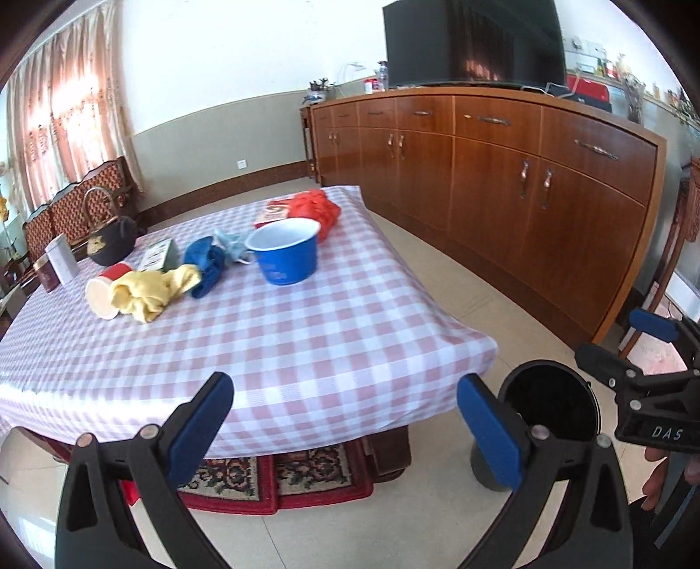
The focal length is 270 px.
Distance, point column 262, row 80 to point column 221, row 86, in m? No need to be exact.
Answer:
About 0.41 meters apart.
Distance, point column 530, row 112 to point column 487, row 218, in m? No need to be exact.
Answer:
About 0.45 meters apart.
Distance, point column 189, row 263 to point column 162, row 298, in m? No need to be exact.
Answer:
About 0.06 meters apart.
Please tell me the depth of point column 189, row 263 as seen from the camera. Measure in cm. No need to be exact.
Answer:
Somewhere near 31 centimeters.
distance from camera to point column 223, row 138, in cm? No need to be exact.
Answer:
207 centimeters or so.
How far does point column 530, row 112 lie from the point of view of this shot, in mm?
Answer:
I'd estimate 512 millimeters.
